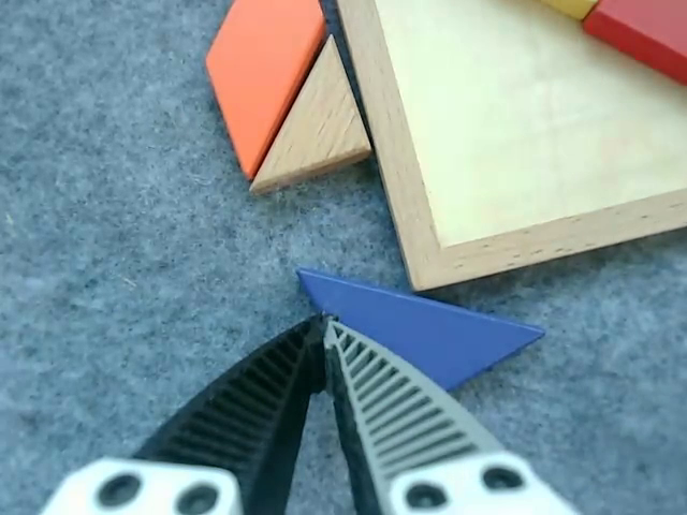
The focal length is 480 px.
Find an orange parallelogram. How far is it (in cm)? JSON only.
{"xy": [262, 75], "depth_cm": 12.9}
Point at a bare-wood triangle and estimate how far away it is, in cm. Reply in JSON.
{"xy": [317, 122], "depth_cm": 12.8}
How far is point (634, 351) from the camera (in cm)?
12.7
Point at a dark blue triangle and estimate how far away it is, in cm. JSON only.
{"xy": [430, 333], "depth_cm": 12.1}
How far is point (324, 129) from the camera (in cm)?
12.7
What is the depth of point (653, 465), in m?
0.125
